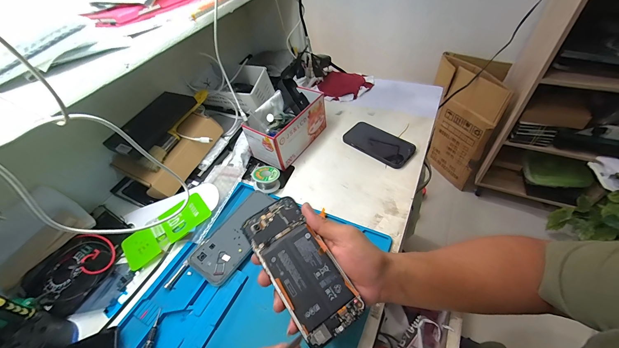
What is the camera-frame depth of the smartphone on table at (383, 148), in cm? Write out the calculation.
Opposite edges: (348, 130), (409, 159)
Physical size across the view: about 15.0 cm
Size in the image = sqrt((409 - 348)^2 + (159 - 130)^2) = 68 px
Focal length: about 260 px
Distance from the camera = focal length * physical size / size in the image = 260 * 15.0 / 68 = 57.4 cm
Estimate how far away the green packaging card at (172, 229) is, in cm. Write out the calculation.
Opposite edges: (126, 259), (205, 202)
Physical size across the view: about 17.9 cm
Size in the image = sqrt((205 - 126)^2 + (259 - 202)^2) = 97 px
Distance from the camera = focal length * physical size / size in the image = 260 * 17.9 / 97 = 48.0 cm
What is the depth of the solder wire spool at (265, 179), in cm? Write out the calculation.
Opposite edges: (250, 174), (280, 174)
Physical size across the view: about 6.0 cm
Size in the image = 280 - 250 = 30 px
Distance from the camera = focal length * physical size / size in the image = 260 * 6.0 / 30 = 52.0 cm
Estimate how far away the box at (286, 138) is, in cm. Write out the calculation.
Opposite edges: (318, 92), (256, 158)
Physical size across the view: about 20.5 cm
Size in the image = sqrt((318 - 256)^2 + (158 - 92)^2) = 91 px
Distance from the camera = focal length * physical size / size in the image = 260 * 20.5 / 91 = 58.6 cm
